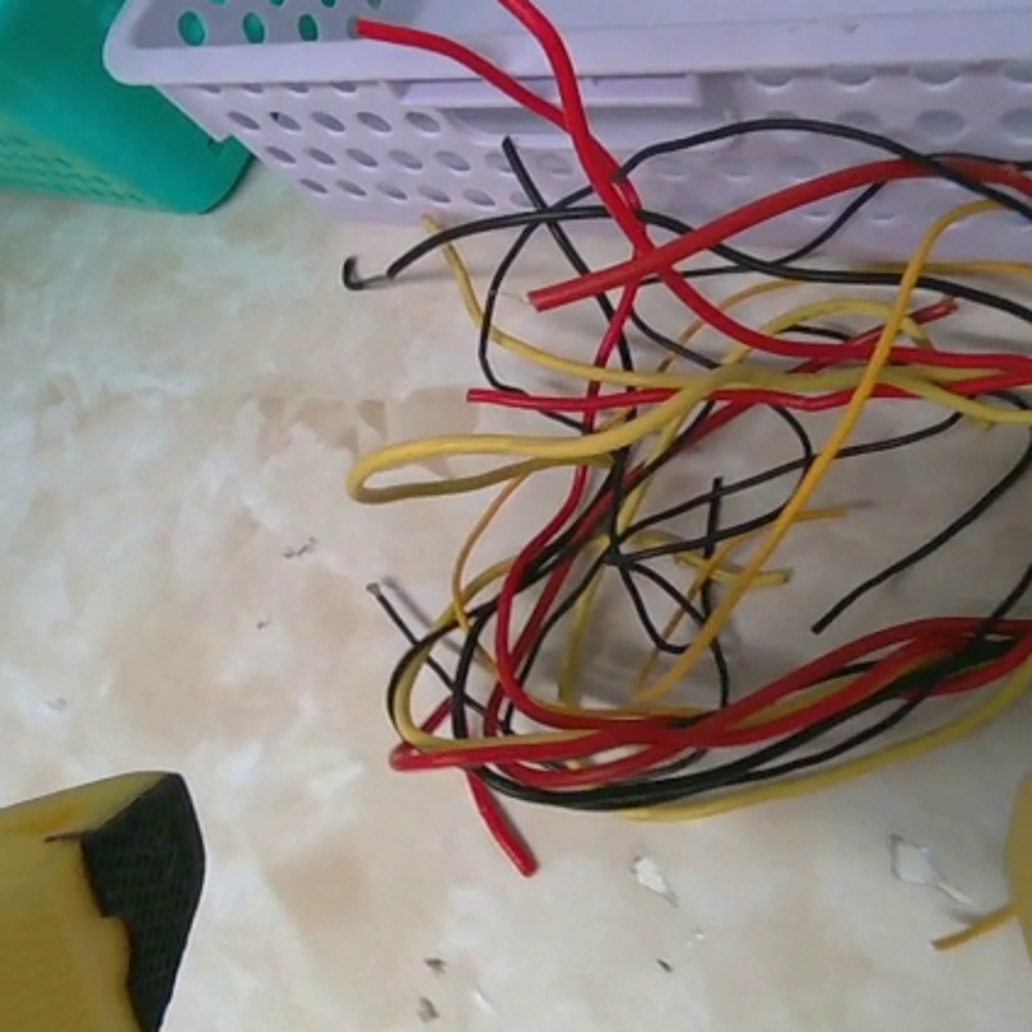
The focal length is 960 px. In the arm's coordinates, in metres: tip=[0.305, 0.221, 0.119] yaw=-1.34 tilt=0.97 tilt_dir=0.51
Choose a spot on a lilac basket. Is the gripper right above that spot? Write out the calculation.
Lilac basket: at (842, 106)
Going straight down, the gripper lands at: (810, 873)
Error right in the image ~ 0.031 m
Error up in the image ~ 0.127 m
Image right, in the arm's axes = (cos(yaw), sin(yaw)) = (cos(-1.34), sin(-1.34)) = (0.229, -0.973)
Image up, in the arm's axes = (-sin(yaw), cos(yaw)) = (0.973, 0.229)
Move = error right * image right + error up * image up = 0.031 * (0.229, -0.973) + 0.127 * (0.973, 0.229) = (0.131, -0.001) m
Goal = tip + move = (0.305, 0.221) + (0.131, -0.001) = (0.436, 0.220) m
Length of the move = sqrt(0.131**2 + (-0.001)**2) = 0.131 m
Lined up (within 0.02 m)? 0.131 >= 0.02, so no
